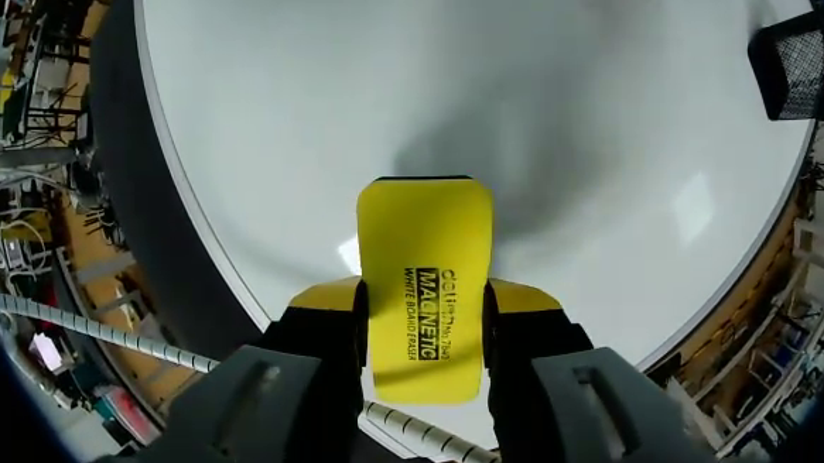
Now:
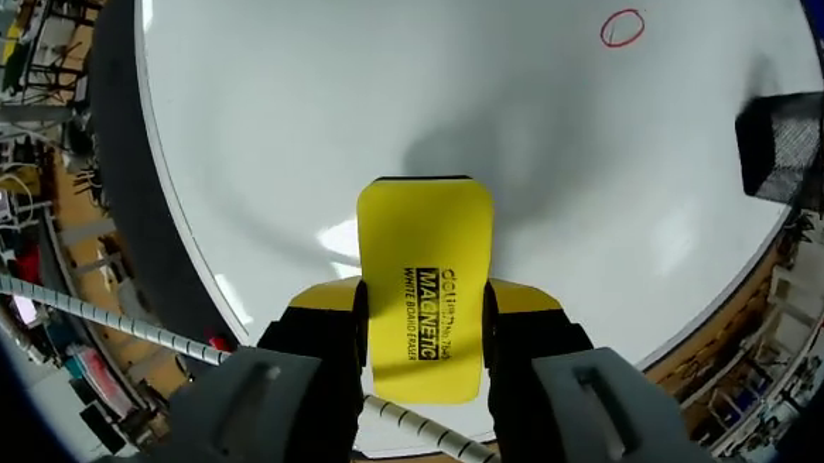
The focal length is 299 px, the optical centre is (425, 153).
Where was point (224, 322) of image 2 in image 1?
hidden
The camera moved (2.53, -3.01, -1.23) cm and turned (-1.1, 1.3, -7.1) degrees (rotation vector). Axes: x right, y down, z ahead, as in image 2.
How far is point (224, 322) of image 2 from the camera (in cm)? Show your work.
Same point in image 1: hidden, so can't triangulate
Estimated depth: about 17.9 cm
